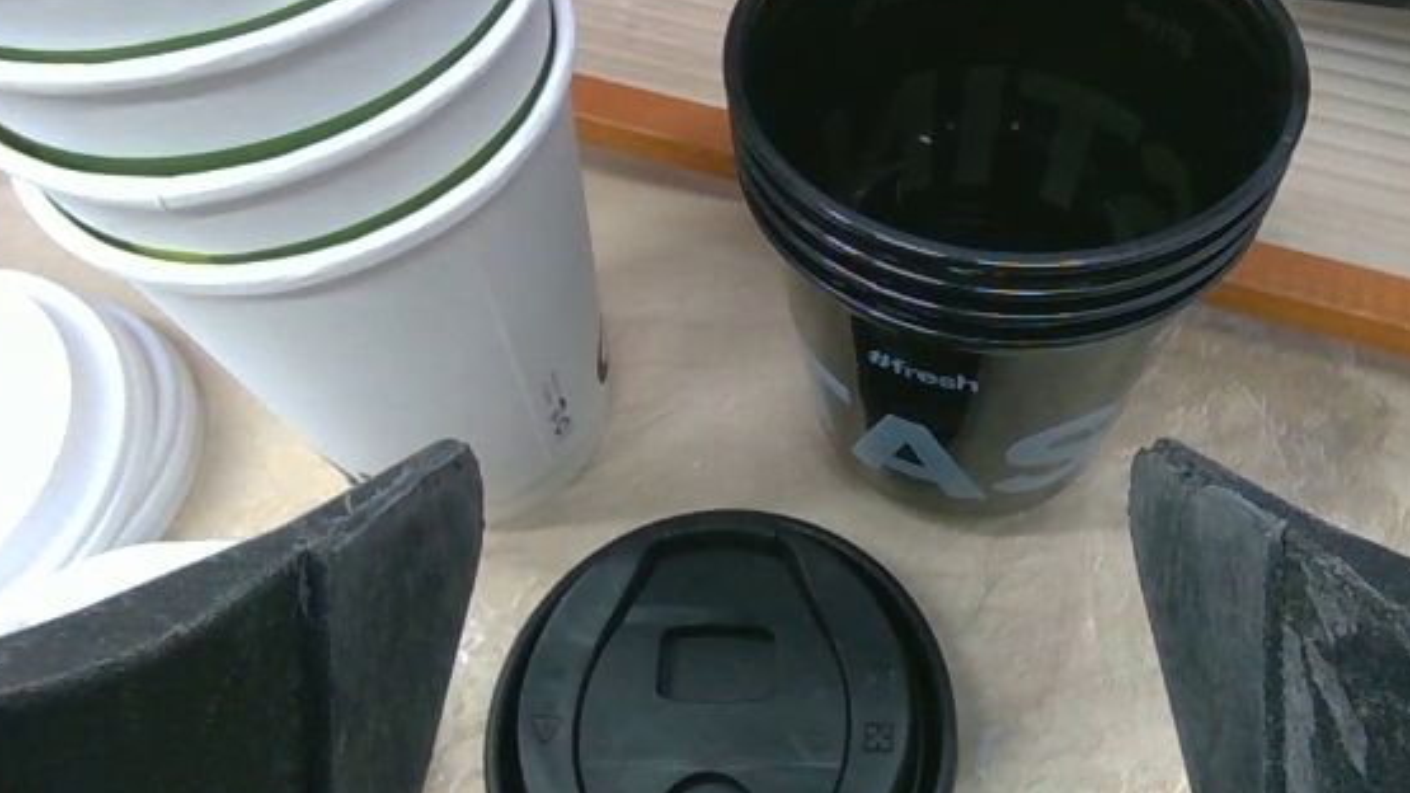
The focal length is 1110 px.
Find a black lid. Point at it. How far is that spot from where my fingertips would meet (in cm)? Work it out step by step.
Where the fingertips would meet: pixel (804, 464), depth ≈ 15.0 cm
Black lid: pixel (725, 687), depth ≈ 20.0 cm
Forward = object depth − fingertip depth = 20.0 − 15.0 = 5.0 cm
Right of the fingertips ≈ -1.5 cm
Down from the fingertips ≈ 4.6 cm
Total distance = √(forward² + right² + down²) = √(5.0² + (-1.5)² + 4.6²) = 7.0 cm
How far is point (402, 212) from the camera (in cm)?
15.5
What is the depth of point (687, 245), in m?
0.291
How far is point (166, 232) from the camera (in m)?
0.146
